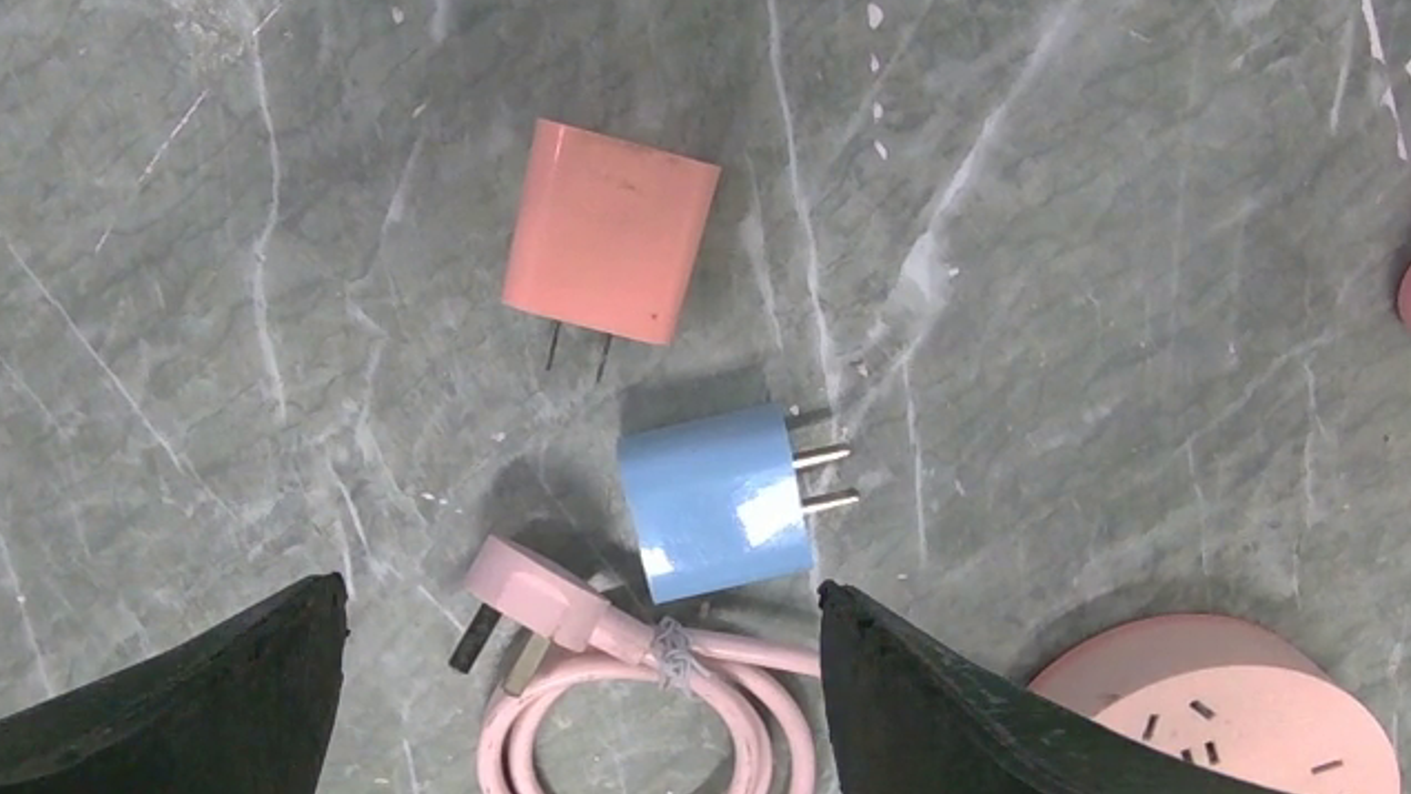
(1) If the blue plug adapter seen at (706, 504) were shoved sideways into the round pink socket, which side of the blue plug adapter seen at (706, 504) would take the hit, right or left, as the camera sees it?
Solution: right
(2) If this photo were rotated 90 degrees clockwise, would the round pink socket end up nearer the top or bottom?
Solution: bottom
